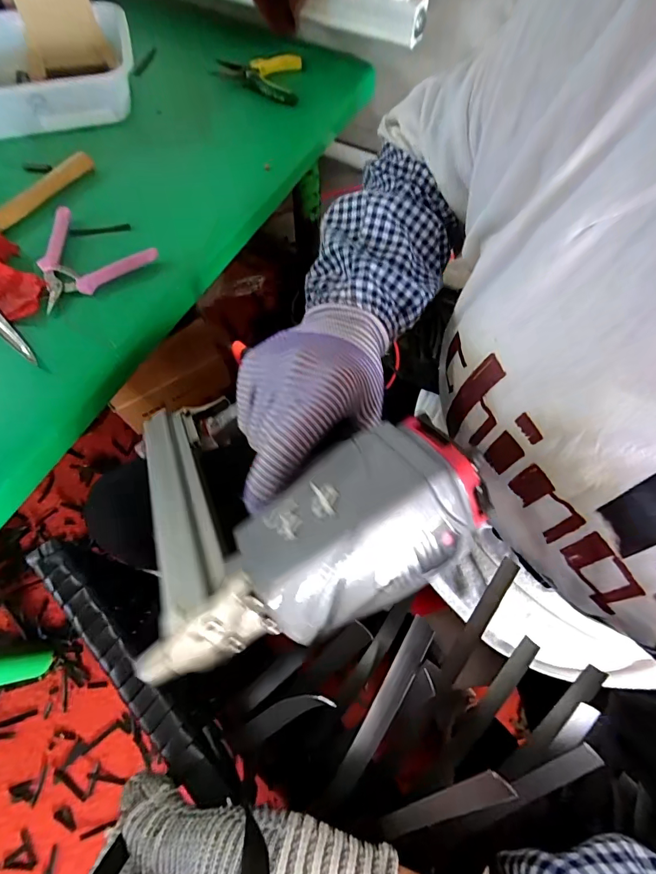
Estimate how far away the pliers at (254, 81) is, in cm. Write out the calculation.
Opposite edges: (218, 59), (301, 71)
Actual size across the line of sight ≈ 13.6 cm
Apparent size = √((301 − 218)² + (71 − 59)²) = 84 px
Focal length ≈ 410 px
Distance from the camera = focal length × actual size ÷ apparent size = 410 × 13.6 ÷ 84 = 66.4 cm
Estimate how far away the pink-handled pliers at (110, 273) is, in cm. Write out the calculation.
Opposite edges: (55, 211), (157, 259)
Actual size across the line of sight ≈ 13.7 cm
Apparent size = √((157 − 55)² + (259 − 211)²) = 113 px
Distance from the camera = focal length × actual size ÷ apparent size = 410 × 13.7 ÷ 113 = 49.7 cm
